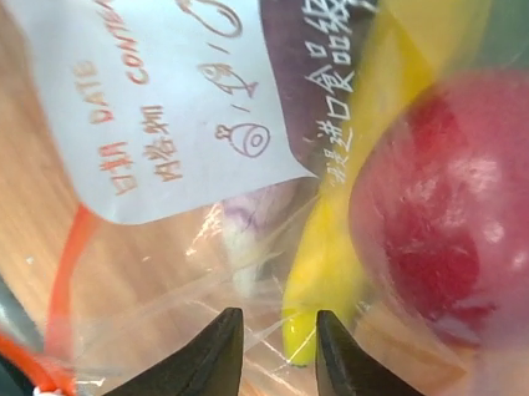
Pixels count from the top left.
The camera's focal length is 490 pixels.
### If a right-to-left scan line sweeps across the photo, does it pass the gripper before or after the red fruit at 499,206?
After

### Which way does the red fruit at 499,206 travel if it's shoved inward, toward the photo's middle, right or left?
Left

